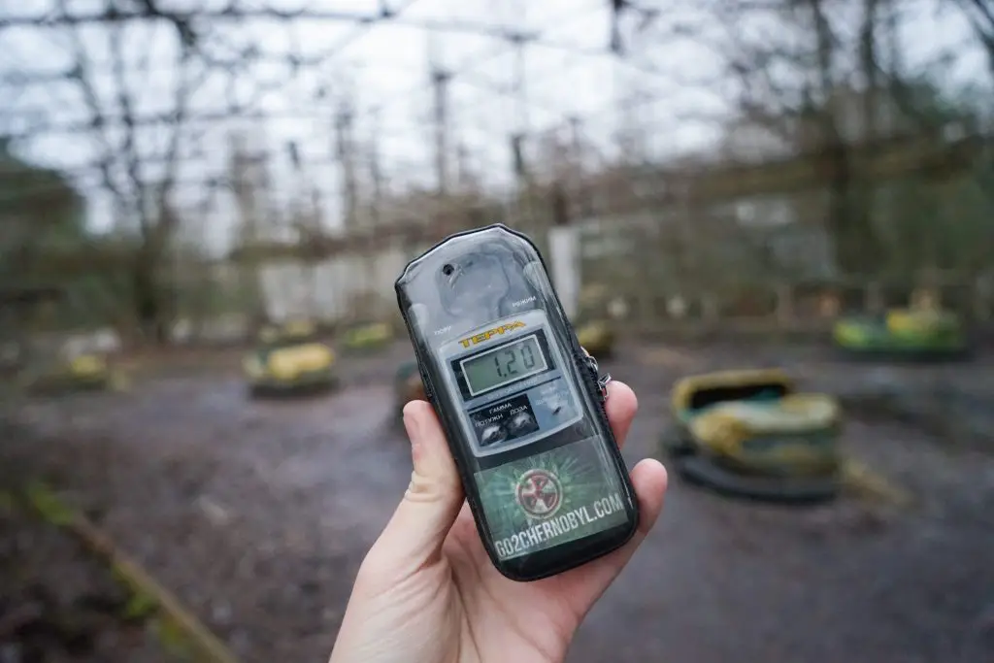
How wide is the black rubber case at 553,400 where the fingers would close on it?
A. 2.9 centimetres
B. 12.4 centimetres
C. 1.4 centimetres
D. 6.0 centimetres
D.
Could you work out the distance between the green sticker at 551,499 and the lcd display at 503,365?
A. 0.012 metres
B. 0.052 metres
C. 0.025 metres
B.
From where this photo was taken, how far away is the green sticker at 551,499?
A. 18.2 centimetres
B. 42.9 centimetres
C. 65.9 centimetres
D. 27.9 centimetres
D.
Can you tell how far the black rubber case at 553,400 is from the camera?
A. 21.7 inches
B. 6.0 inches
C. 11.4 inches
C.
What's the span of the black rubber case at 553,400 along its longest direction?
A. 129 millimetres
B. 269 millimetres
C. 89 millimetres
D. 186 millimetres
A.
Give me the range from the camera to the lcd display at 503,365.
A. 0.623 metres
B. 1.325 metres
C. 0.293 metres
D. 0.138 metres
C.
